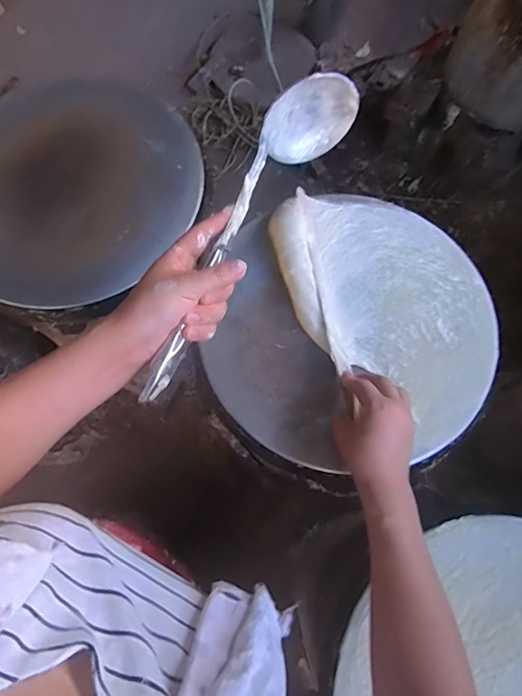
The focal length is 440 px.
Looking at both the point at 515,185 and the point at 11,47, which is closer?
the point at 515,185

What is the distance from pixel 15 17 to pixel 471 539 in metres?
2.323

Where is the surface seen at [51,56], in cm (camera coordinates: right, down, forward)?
(-87.2, -121.3, 184.4)

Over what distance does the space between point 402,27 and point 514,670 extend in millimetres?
2154

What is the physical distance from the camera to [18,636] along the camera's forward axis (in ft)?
0.689

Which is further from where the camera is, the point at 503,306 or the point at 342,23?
the point at 342,23

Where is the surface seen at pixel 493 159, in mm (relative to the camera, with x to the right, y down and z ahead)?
(702, -570, 1339)

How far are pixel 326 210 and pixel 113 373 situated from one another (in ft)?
1.265

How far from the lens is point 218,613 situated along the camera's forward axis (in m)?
0.295

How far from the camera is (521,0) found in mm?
974

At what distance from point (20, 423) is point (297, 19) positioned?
1.917 metres

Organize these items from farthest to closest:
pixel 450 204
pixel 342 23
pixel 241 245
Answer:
1. pixel 342 23
2. pixel 450 204
3. pixel 241 245

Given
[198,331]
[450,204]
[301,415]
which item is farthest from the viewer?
[450,204]

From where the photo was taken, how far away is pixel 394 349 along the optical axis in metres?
0.541

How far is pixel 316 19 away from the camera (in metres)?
1.641

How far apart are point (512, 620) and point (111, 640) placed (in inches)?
16.58

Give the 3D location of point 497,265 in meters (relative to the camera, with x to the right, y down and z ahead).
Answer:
(0.788, -0.274, 1.478)

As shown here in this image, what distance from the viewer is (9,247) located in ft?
1.959

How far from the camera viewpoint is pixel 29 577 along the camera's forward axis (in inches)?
8.52

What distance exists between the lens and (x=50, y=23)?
1819 millimetres

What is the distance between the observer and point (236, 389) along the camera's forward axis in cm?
53.4

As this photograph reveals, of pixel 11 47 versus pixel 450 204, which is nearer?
pixel 450 204

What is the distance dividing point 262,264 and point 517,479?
510 mm
